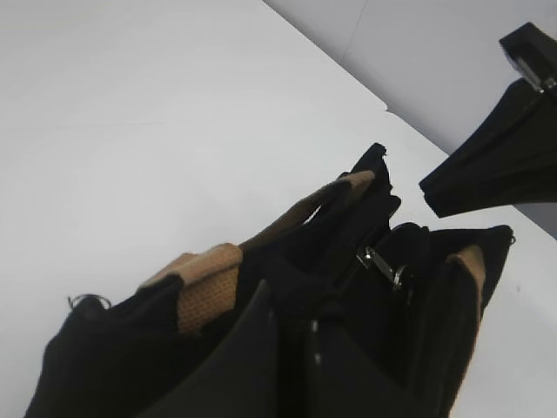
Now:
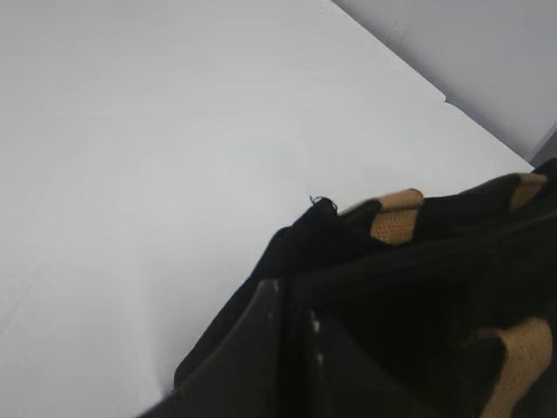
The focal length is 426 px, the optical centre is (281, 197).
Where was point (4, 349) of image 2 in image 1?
out of view
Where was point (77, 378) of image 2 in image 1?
out of view
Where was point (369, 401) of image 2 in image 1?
on the gripper
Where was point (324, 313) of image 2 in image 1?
on the gripper
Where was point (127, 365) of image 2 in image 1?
out of view
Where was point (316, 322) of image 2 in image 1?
on the gripper
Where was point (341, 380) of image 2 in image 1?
on the gripper
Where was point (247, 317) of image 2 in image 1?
on the gripper
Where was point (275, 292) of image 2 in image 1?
on the gripper
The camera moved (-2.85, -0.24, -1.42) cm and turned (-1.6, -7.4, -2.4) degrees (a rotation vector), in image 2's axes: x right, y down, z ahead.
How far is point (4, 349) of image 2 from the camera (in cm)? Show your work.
Same point in image 1: out of view, so can't triangulate
Estimated depth ~ 23.7 cm
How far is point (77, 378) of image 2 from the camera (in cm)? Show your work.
Same point in image 1: out of view, so can't triangulate
Estimated depth ~ 24.1 cm
